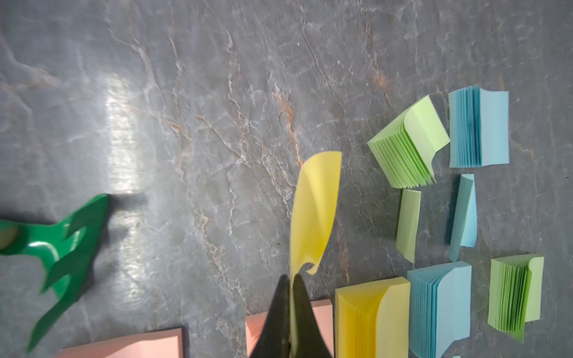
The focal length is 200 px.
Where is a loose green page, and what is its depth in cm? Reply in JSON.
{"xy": [408, 226], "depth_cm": 20.3}
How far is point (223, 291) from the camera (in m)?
0.165
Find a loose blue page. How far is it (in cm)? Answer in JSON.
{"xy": [465, 214], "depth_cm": 22.3}
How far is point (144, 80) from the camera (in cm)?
14.5
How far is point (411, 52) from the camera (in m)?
0.205
